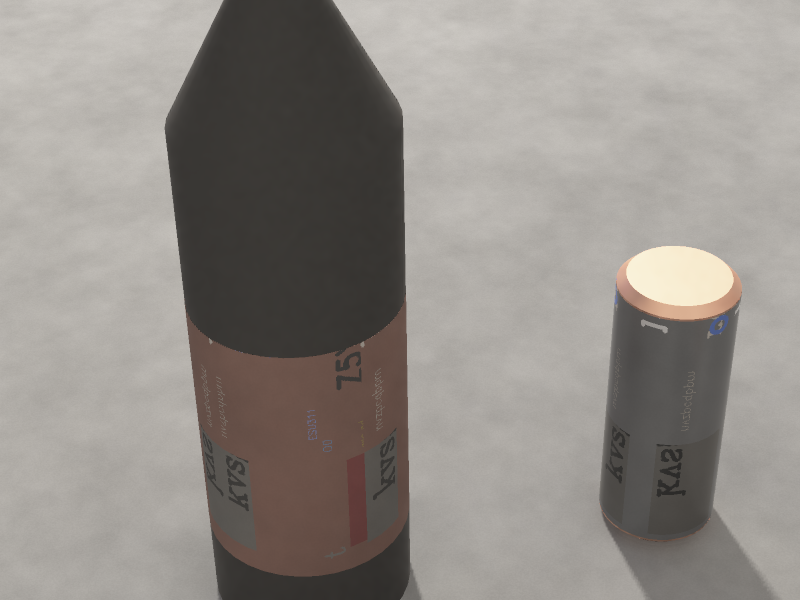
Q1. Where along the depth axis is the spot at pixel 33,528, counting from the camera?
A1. 742 millimeters

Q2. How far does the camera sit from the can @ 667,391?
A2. 673 millimeters

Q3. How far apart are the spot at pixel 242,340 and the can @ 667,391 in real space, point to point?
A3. 193 millimeters

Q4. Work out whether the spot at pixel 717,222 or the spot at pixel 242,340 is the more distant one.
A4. the spot at pixel 717,222

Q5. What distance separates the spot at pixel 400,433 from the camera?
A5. 649 millimeters

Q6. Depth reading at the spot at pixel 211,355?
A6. 607 millimeters

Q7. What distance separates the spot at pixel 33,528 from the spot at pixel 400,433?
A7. 203 millimeters

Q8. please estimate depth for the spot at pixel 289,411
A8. 607 millimeters

